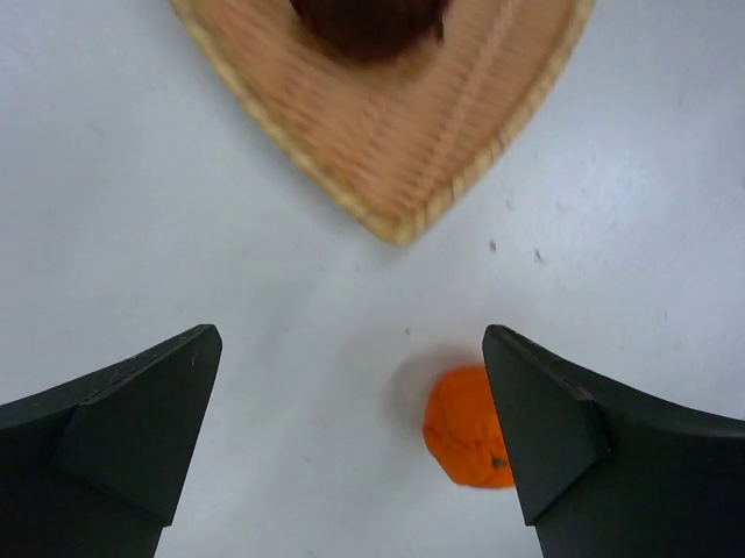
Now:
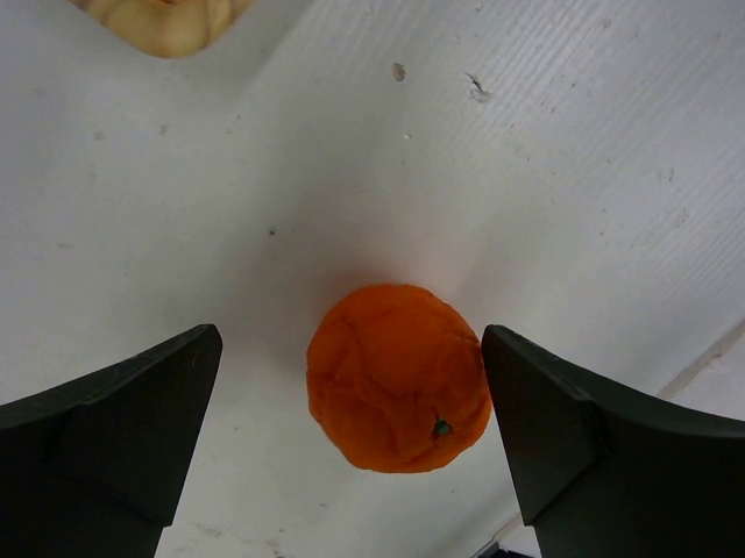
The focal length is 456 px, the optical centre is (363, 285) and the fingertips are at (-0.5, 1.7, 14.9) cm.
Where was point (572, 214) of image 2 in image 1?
[599, 333]
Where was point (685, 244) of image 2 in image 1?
[682, 361]
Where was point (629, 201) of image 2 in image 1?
[638, 328]
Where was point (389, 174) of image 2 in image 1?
[482, 302]
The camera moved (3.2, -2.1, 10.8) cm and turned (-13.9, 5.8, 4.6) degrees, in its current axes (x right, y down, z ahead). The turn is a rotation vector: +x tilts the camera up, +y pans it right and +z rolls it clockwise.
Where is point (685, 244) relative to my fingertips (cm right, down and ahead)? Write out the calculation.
In image 1: (682, 361)
Lens distortion: small
Corrected for the turn = (682, 361) rotated by (13.9, -5.8, -4.6) degrees = (617, 226)
Parallax in x = 617 - 685 = -68 px
Pixels from centre = 617 - 363 = 254 px
Depth = (focal length * move right - pixels from centre * move ahead) / parallax = (456 * 3.2 - 254 * 10.8) / (-68) = (1459.2 - 2743.2) / (-68) = -1284 / (-68) = 18.9 cm
Right of the camera = (x - centre x) * depth / focal length = (685 - 363) * 18.9 / 456 = 13.3 cm
Down from the camera = (y - centre y) * depth / focal length = (244 - 285) * 18.9 / 456 = -1.7 cm
Offset = (right, down, depth) - fingertips = (13.3, -1.7, 18.9) - (-0.5, 1.7, 14.9) = (13.8, -3.4, 4.0) cm
Would closing now pinch that exact spot? no
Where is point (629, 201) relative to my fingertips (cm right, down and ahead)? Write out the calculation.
In image 1: (638, 328)
Lens distortion: small
Corrected for the turn = (638, 328) rotated by (13.9, -5.8, -4.6) degrees = (579, 198)
Parallax in x = 579 - 629 = -50 px
Pixels from centre = 579 - 363 = 216 px
Depth = (focal length * move right - pixels from centre * move ahead) / parallax = (456 * 3.2 - 216 * 10.8) / (-50) = (1459.2 - 2332.8) / (-50) = -873.6 / (-50) = 17.5 cm
Right of the camera ~ 10.4 cm
Down from the camera ~ -3.2 cm
Offset = (right, down, depth) - fingertips = (10.4, -3.2, 17.5) - (-0.5, 1.7, 14.9) = (10.9, -4.9, 2.6) cm
Would closing now pinch that exact spot? no
